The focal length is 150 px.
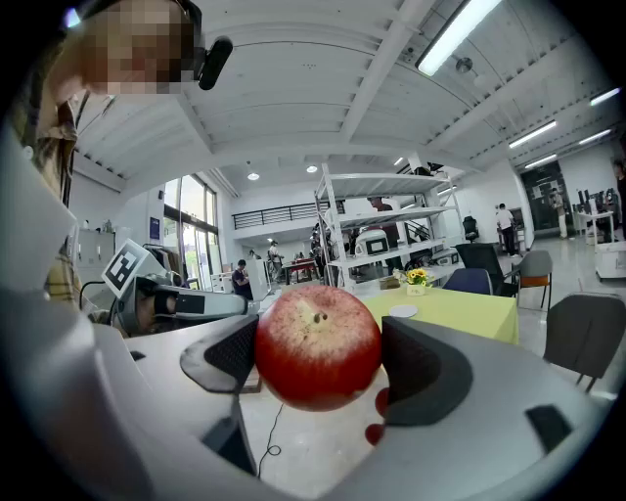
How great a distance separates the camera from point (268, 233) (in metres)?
6.927

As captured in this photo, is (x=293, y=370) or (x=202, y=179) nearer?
(x=293, y=370)

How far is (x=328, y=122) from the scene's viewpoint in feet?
5.675

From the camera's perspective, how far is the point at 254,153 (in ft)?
5.728

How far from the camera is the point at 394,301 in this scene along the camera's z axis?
0.865 m

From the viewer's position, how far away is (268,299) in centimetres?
313.3

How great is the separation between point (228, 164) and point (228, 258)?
17.164 feet

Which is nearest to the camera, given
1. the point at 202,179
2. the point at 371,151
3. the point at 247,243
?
the point at 371,151

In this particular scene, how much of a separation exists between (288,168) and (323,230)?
560.1 cm

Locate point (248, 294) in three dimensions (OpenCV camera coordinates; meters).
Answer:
(-1.697, 1.195, 3.433)

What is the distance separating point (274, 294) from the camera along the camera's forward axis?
3717 millimetres

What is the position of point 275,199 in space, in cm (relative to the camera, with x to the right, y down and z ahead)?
(-205.8, -236.6, 705.7)

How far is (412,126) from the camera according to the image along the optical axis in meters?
1.791

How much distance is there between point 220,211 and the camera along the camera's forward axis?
19.430ft

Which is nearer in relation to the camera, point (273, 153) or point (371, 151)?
point (273, 153)

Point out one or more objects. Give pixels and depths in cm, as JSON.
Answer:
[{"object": "red apple", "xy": [318, 345], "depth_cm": 6.4}, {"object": "white plate", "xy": [401, 311], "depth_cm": 69.5}]

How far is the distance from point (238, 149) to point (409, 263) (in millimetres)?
3199

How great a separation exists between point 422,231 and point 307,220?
198.47 inches
